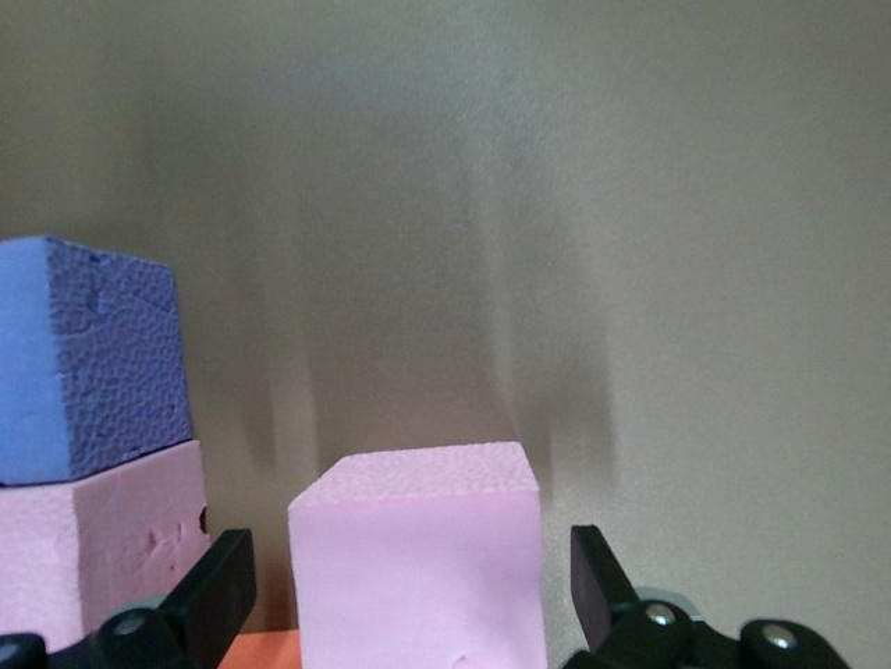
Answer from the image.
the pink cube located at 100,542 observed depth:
13.6 cm
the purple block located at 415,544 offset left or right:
0.3 cm to the right
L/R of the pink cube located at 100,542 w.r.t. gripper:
left
